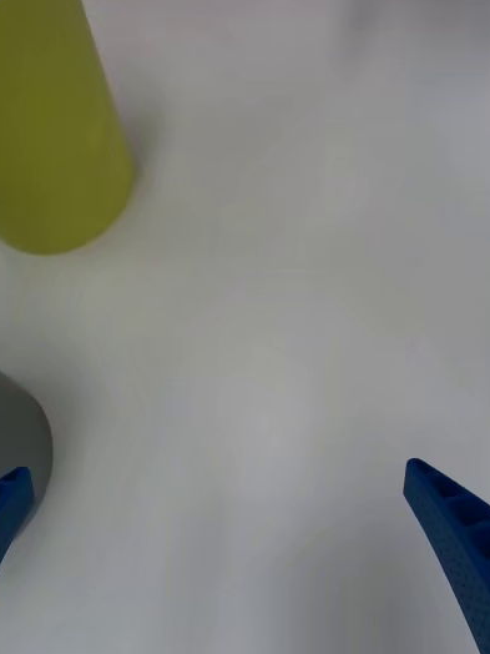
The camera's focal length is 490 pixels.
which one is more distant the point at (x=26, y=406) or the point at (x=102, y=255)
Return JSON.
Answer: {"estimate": "point at (x=102, y=255)"}
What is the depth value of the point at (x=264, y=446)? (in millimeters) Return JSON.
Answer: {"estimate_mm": 374}
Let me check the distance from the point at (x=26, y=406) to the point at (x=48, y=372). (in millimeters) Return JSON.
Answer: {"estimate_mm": 54}
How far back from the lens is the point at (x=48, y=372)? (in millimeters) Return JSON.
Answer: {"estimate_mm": 415}
